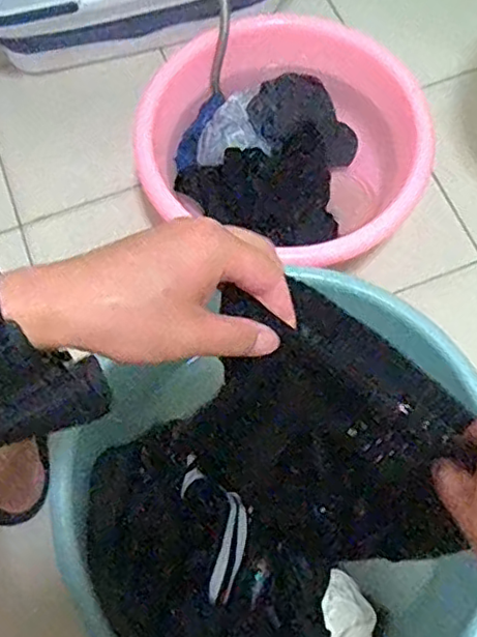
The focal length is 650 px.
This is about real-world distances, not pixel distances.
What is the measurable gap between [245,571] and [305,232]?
0.43 metres

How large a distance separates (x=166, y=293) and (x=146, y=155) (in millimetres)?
589

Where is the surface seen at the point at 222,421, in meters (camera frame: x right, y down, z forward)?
(-0.017, 0.109, 0.692)

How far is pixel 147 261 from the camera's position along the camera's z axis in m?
0.31

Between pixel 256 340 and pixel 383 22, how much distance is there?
922 mm

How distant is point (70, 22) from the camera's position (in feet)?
2.98

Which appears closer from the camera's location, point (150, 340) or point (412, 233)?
point (150, 340)

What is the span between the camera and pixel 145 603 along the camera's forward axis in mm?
612

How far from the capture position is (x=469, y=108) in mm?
1006

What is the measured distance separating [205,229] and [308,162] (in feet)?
2.00

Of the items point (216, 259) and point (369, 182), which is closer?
point (216, 259)

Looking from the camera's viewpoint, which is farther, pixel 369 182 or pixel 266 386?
pixel 369 182

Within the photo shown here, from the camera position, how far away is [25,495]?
2.431 feet

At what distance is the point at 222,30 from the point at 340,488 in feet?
2.00

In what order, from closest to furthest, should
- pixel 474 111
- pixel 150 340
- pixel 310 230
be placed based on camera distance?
pixel 150 340
pixel 310 230
pixel 474 111

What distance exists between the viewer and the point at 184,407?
0.69m

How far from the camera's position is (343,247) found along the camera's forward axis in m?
0.77

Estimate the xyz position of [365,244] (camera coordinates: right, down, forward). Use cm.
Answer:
(15.4, -9.0, 78.5)

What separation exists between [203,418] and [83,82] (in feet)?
2.04

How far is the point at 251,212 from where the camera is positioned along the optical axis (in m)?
0.86

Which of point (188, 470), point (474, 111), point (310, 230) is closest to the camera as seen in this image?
point (188, 470)

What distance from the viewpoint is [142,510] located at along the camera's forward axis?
0.66 meters

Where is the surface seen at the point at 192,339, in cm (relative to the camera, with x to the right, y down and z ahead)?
(-2.3, 1.0, 33.0)
